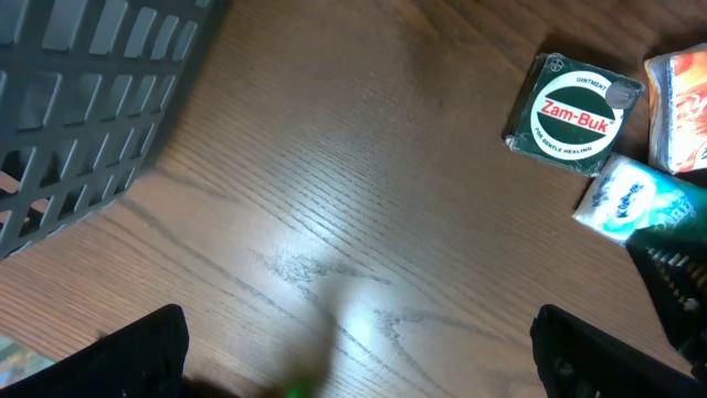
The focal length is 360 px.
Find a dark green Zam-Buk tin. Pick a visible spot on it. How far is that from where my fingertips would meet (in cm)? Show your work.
Where the fingertips would meet: at (352, 326), depth ≈ 9.5 cm
Dark green Zam-Buk tin: at (578, 101), depth ≈ 22.6 cm
Ahead = object depth − fingertip depth = 22.6 − 9.5 = 13.1 cm
Right of the fingertips ≈ 14.2 cm
Down from the fingertips ≈ -9.6 cm
Distance = √(ahead² + right² + down²) = √(13.1² + 14.2² + (-9.6)²) = 21.6 cm
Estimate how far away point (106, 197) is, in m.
0.245
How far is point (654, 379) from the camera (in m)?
0.060
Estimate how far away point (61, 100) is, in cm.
15.3
